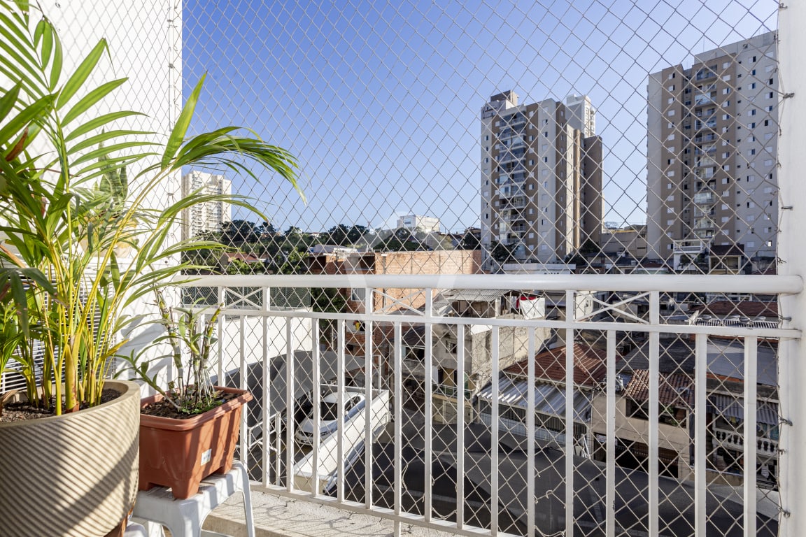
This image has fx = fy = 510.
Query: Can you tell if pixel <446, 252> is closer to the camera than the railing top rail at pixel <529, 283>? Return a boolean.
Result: false
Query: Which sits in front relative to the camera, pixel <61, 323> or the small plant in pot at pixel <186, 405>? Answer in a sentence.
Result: Checking pixel <61, 323> against the small plant in pot at pixel <186, 405>, the one with less depth is pixel <61, 323>.
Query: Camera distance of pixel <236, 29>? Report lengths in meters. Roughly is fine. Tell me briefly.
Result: The z-distance from the camera to pixel <236, 29> is 2.4 meters.
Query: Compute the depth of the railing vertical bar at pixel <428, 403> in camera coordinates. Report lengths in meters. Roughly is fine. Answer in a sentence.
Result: The camera is separated from the railing vertical bar at pixel <428, 403> by 1.8 meters.
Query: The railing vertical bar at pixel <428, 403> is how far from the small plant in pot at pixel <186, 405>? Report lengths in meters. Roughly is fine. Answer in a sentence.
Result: Going straight from the small plant in pot at pixel <186, 405> to the railing vertical bar at pixel <428, 403> covers 0.8 meters.
